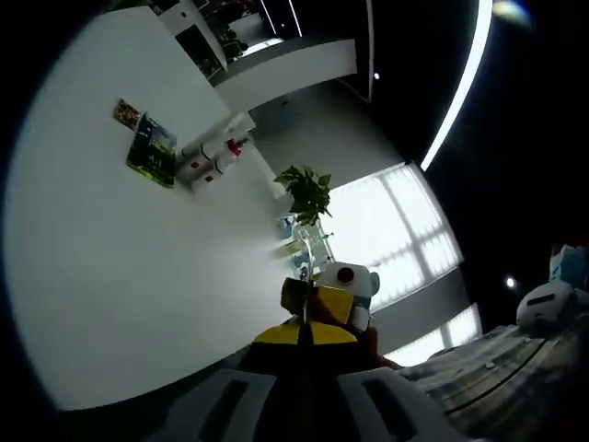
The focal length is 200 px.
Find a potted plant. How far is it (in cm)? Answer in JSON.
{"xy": [307, 188], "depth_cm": 111.6}
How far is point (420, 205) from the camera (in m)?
2.385
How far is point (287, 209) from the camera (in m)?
1.133
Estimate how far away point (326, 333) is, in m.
0.090
